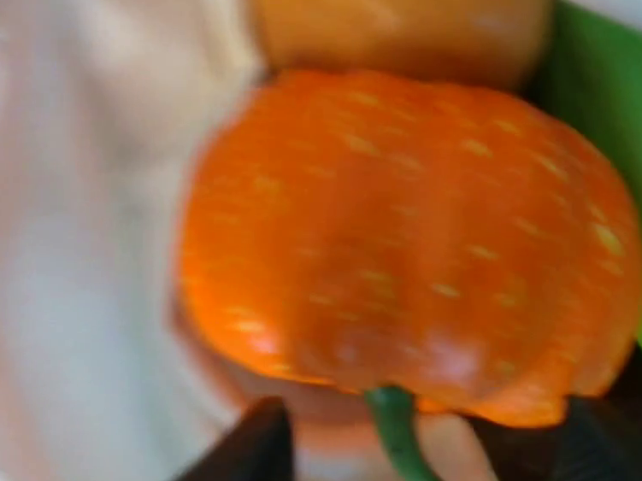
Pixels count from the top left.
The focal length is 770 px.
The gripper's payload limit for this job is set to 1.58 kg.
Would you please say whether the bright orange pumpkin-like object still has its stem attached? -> Yes, its green stem is still attached.
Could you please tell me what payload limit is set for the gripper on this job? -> The gripper's payload limit is set to 1.58 kg.
What is the distance between the camera and pixel (484, 356) (inches)? -> 5
What is the distance between the camera and the pumpkin near (405, 243) (inches)? -> 5
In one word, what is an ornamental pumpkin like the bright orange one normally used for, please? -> Decoration
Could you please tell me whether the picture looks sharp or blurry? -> The picture looks blurry, with soft edges and little fine detail.
So how far is pixel (389, 343) from pixel (444, 55) (inches)? -> 2
